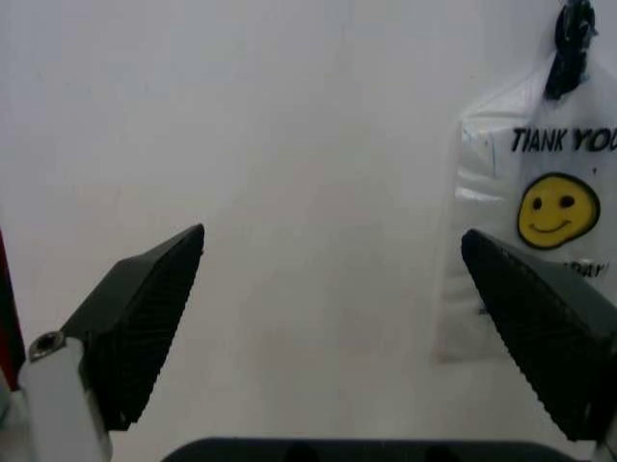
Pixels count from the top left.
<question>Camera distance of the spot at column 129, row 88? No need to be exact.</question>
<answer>0.41 m</answer>
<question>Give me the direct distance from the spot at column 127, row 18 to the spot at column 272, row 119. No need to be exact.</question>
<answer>0.21 m</answer>
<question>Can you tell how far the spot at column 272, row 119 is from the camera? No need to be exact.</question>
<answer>0.43 m</answer>
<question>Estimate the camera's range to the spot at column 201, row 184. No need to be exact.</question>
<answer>0.44 m</answer>
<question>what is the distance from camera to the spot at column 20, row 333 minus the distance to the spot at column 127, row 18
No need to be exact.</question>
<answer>0.08 m</answer>
